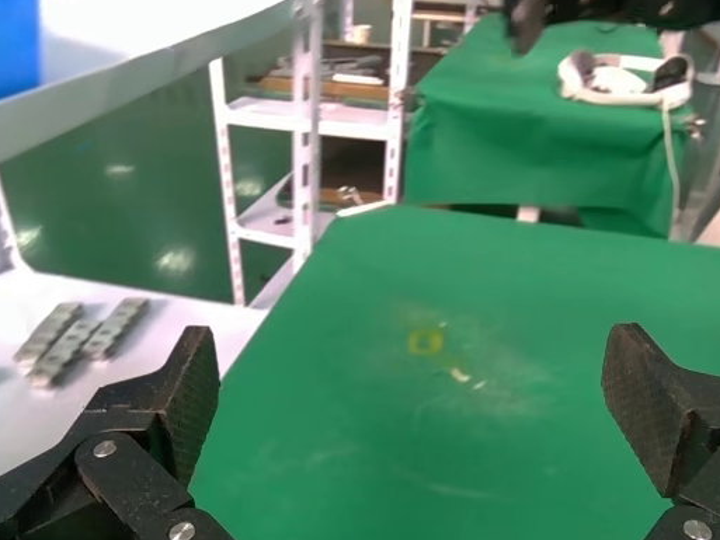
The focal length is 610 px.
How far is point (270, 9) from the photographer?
1.660 feet

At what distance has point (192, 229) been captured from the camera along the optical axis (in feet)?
7.864

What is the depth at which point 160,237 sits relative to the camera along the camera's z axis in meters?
2.335

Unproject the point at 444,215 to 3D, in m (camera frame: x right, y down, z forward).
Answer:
(0.109, -0.070, 0.795)

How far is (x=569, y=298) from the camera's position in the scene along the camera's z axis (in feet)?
2.121

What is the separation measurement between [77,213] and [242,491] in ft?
7.622

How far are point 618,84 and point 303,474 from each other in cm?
116.7

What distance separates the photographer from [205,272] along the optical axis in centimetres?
215.3

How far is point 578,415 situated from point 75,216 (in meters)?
2.374

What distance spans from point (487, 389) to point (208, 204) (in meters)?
2.218

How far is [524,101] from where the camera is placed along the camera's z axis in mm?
1263

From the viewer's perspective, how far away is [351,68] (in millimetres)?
1594

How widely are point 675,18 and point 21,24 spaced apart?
307mm

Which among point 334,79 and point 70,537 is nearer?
point 70,537

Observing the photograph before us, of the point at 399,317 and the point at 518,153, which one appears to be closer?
the point at 399,317

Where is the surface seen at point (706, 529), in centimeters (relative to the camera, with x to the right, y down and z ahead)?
(4.8, 3.6, 8.1)

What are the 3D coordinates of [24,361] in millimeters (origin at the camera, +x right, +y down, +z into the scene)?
(-367, 100, 664)

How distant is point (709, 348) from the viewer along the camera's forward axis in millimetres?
581

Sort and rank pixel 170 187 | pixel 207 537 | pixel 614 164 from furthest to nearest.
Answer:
pixel 170 187, pixel 614 164, pixel 207 537

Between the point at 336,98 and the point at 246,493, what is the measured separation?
124.8 centimetres

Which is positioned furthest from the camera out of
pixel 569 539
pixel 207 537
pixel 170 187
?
pixel 170 187

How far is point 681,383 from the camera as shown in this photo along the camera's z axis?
12.4 cm

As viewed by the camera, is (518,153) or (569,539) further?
(518,153)
